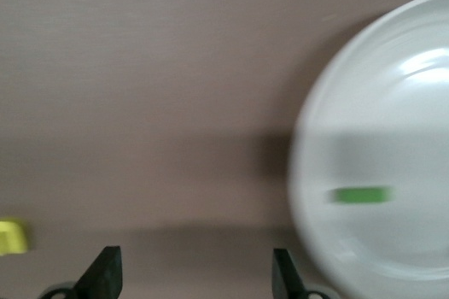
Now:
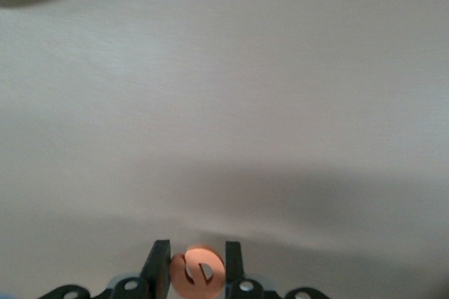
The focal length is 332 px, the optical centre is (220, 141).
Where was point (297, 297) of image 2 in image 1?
on the gripper
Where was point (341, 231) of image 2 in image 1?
[194, 21]
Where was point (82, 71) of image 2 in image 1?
out of view
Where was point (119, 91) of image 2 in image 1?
out of view
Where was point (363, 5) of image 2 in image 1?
out of view
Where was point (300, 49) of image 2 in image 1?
out of view
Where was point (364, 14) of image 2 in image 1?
out of view
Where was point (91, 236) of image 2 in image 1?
out of view
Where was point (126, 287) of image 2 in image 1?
on the gripper
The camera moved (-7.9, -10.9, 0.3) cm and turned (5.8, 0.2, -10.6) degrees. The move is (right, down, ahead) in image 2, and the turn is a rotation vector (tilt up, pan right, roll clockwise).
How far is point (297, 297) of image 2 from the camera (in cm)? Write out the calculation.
Same point in image 1: it moves with the camera, so can't triangulate
Estimated depth ≈ 10.9 cm
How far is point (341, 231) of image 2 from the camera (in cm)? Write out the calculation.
Same point in image 1: (194, 21)
Lens distortion: small
Corrected for the turn = (194, 21) rotated by (-5.8, -0.2, 10.6) degrees = (212, 55)
Shift in y = 55 − 231 = -176 px
Pixels from centre = 55 − 141 = -86 px
Depth = (focal length × move down − pixels from centre × move ahead) / shift = (332 × (-10.9) − (-86) × 0.3) / (-176) = (-3618.8 − (-25.8)) / (-176) = -3593 / (-176) = 20.4 cm
